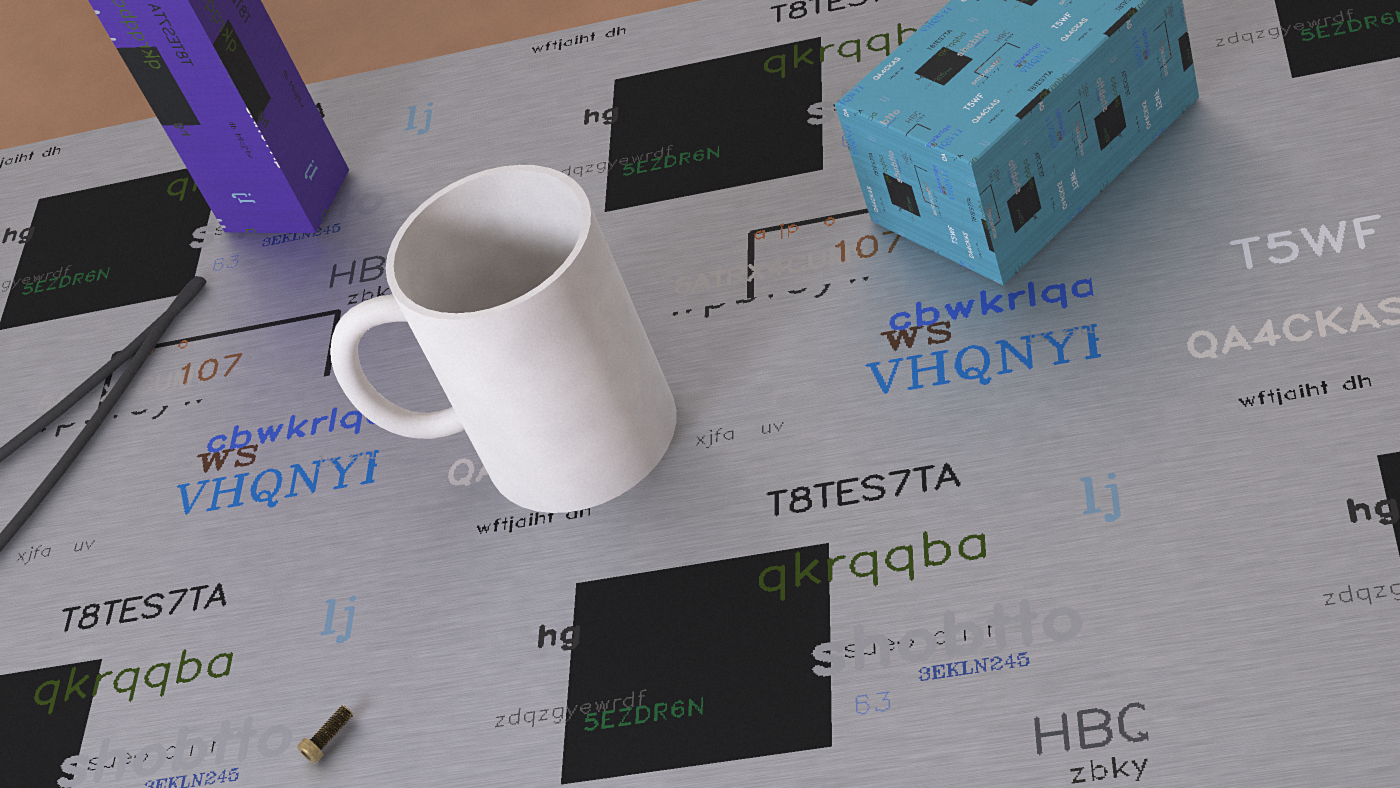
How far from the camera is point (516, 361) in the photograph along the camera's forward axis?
2.708ft

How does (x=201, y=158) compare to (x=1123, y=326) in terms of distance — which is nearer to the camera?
(x=1123, y=326)

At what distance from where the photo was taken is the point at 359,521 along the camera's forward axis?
0.912 m

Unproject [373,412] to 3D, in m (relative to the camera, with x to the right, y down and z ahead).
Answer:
(-0.122, 0.007, 0.884)

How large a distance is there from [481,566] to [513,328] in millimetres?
109

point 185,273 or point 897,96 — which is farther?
point 185,273

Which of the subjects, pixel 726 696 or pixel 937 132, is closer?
pixel 726 696

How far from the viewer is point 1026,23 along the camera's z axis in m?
0.898

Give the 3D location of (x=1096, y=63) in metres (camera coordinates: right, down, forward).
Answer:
(0.147, -0.123, 0.882)

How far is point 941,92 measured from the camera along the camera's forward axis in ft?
2.904

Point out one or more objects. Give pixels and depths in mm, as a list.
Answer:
- mug (530,359): 826 mm
- box (1013,120): 864 mm

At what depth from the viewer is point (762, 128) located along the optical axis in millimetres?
1001

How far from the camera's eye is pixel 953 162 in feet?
2.831

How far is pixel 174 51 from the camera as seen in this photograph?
971 millimetres

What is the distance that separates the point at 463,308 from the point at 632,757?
0.190 m

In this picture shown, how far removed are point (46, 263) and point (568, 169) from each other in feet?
0.822

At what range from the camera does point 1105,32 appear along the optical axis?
882 mm

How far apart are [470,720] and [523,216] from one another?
0.186 meters
